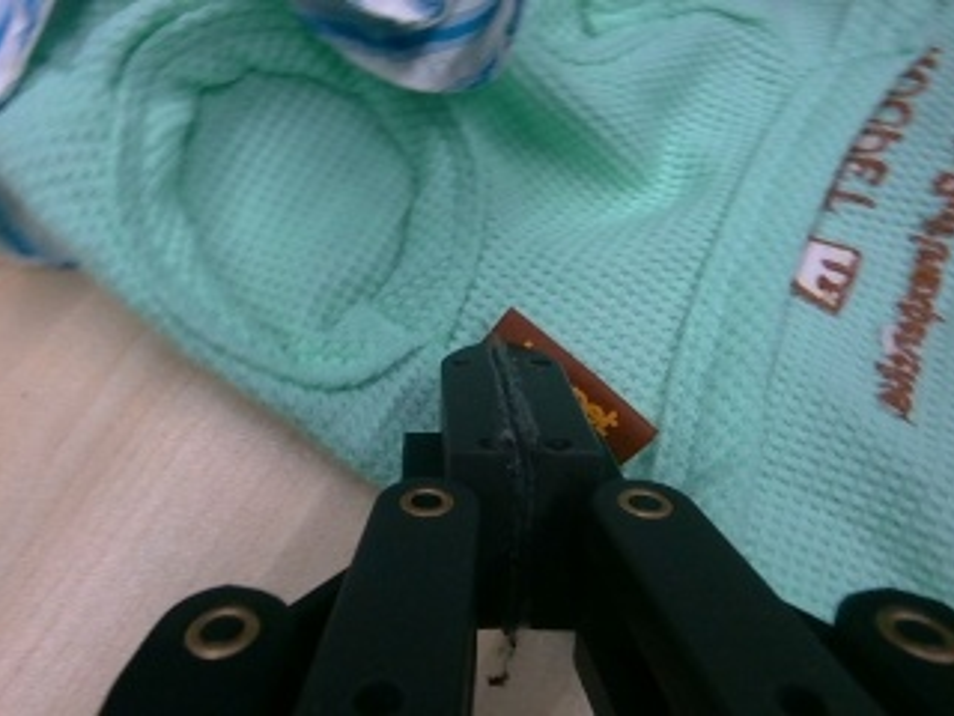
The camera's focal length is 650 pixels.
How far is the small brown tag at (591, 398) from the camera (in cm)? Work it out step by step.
Physical span ≈ 2.8 cm
Opposite edges: (506, 313), (638, 446)
Span in pixels = sqrt((638 - 506)^2 + (446 - 313)^2) = 187 px
Depth = focal length * physical span / span in pixels = 650 * 2.8 / 187 = 9.7 cm
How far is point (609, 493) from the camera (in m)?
0.071
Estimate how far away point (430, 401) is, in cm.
9.7
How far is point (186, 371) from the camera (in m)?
0.119
